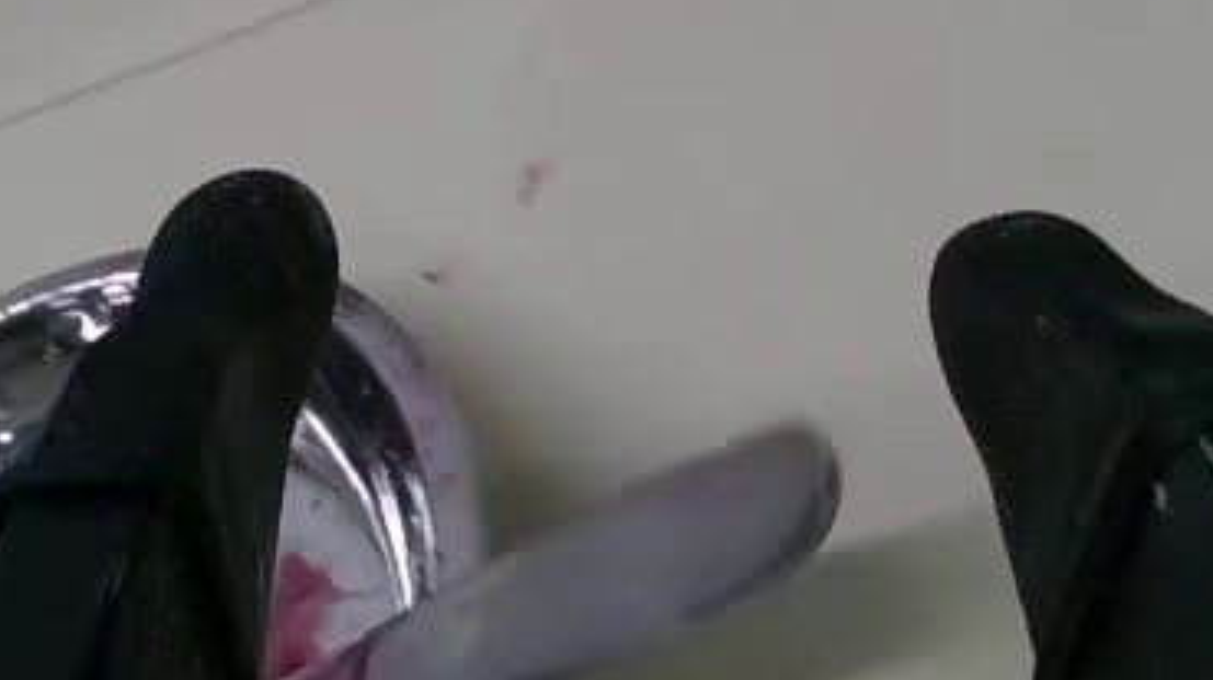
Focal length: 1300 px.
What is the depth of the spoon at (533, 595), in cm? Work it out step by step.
True size: about 1.3 cm
Endpoints: (510, 551), (576, 676)
Size in the image = sqrt((576 - 510)^2 + (676 - 551)^2) = 141 px
Distance = focal length * true size / size in the image = 1300 * 1.3 / 141 = 12.0 cm
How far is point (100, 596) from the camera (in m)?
0.062
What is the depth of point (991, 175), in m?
0.174
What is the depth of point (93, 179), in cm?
27.1
